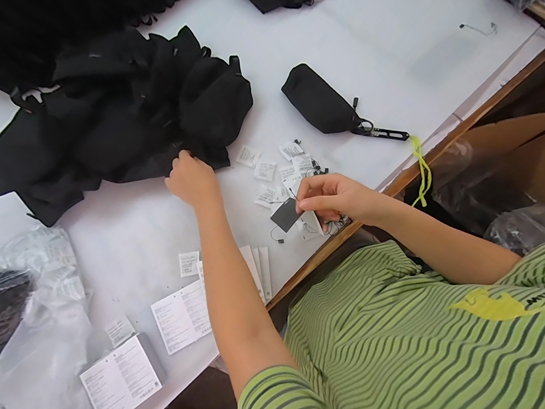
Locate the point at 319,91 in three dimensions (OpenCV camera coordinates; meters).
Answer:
(0.102, -0.244, 0.536)

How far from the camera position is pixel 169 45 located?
1.682ft

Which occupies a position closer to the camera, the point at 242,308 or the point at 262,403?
the point at 262,403

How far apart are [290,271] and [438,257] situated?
234 millimetres

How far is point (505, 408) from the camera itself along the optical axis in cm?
17.0

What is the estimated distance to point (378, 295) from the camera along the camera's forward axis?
0.360 meters

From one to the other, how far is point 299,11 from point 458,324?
28.62 inches

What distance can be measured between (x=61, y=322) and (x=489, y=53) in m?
1.005

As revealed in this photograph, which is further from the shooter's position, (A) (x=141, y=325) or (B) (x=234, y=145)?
(B) (x=234, y=145)

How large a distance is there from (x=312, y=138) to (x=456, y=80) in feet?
1.141

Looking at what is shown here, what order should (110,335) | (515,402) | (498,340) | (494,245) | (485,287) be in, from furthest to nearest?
(110,335) → (494,245) → (485,287) → (498,340) → (515,402)

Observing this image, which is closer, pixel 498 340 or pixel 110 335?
pixel 498 340

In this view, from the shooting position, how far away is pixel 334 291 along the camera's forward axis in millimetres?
426

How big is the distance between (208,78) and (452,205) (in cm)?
91.2

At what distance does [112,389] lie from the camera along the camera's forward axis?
15.34 inches

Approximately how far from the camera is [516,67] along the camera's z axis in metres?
0.564

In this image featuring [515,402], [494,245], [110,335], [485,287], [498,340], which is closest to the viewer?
[515,402]

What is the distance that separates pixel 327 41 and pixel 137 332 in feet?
2.518

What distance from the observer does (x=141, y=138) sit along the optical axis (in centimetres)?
45.4

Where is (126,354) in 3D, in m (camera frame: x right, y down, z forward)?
(-0.237, 0.243, 0.404)

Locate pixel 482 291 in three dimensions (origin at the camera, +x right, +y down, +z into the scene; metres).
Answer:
(0.215, 0.089, 0.253)

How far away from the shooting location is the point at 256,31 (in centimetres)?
65.1

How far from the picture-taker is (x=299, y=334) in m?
0.426
